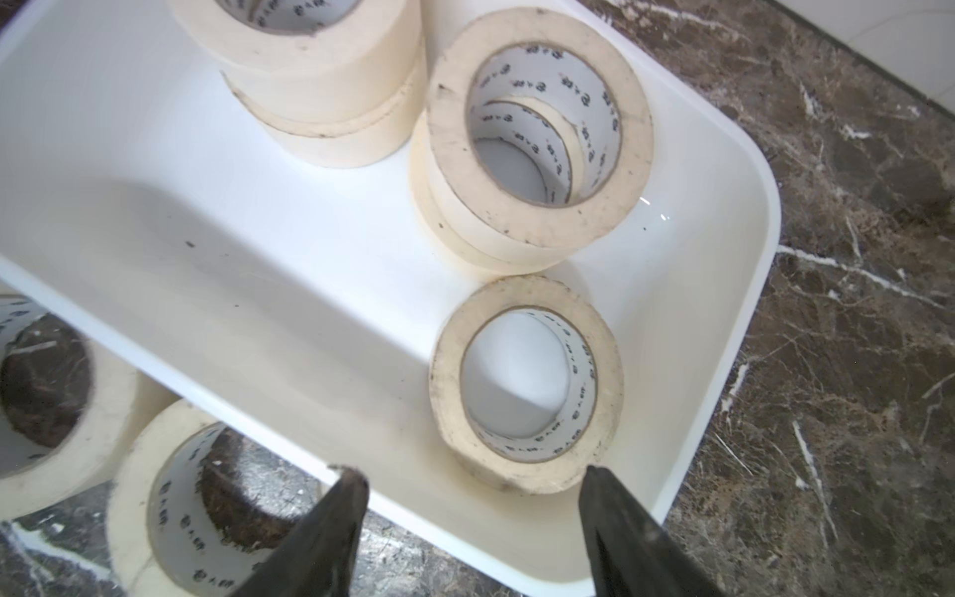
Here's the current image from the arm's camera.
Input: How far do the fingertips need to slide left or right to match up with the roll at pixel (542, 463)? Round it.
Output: Right 4 centimetres
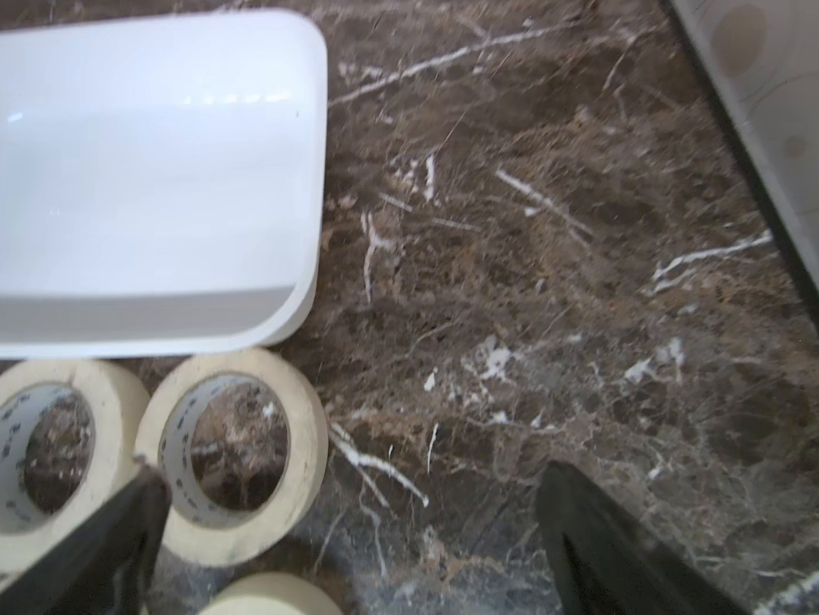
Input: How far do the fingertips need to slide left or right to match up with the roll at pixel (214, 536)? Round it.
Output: Left 8 centimetres
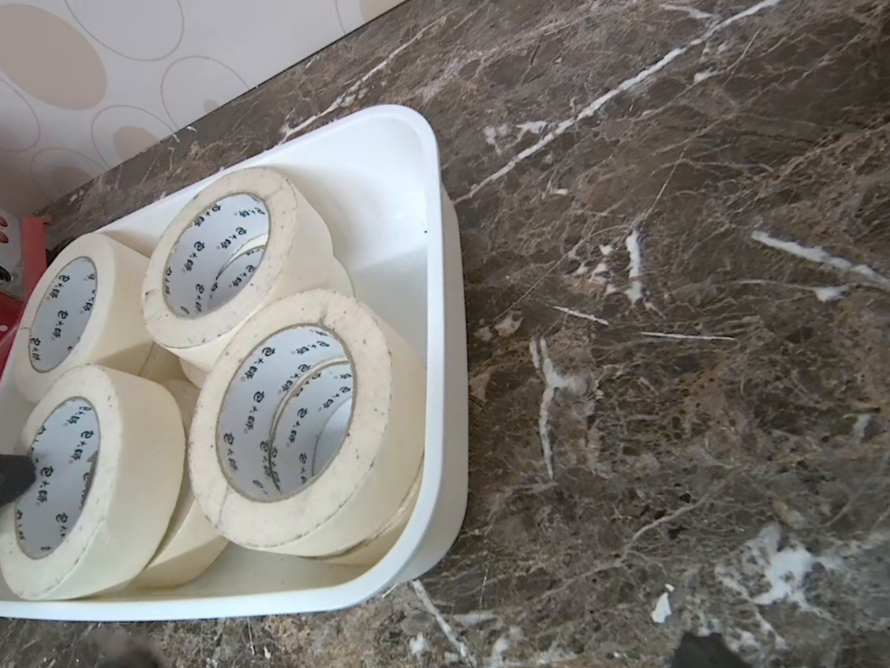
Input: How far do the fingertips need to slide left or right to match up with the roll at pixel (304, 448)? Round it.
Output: Left 7 centimetres
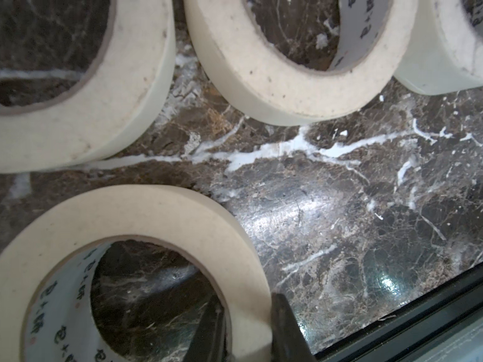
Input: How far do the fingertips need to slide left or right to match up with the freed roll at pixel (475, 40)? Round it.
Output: Right 13 centimetres
